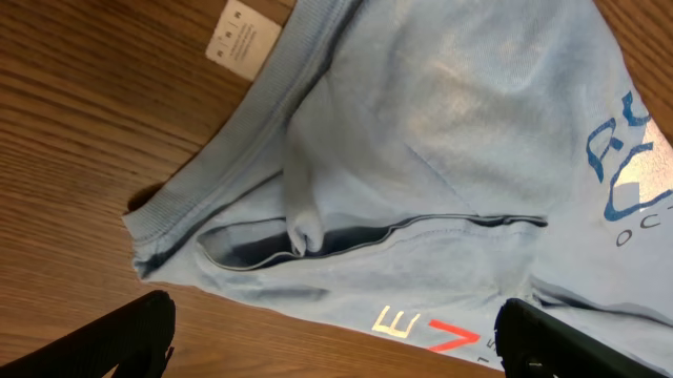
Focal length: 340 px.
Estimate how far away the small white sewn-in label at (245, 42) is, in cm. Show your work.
Physical size ≈ 2.3 cm
Opposite edges: (217, 26), (267, 54)
Size in the image = √((267 − 217)² + (54 − 26)²) = 57 px
Depth = focal length × physical size ÷ size in the image = 340 × 2.3 ÷ 57 = 13.7 cm
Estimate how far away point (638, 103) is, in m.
0.185
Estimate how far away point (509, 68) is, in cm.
16.4
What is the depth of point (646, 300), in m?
0.292
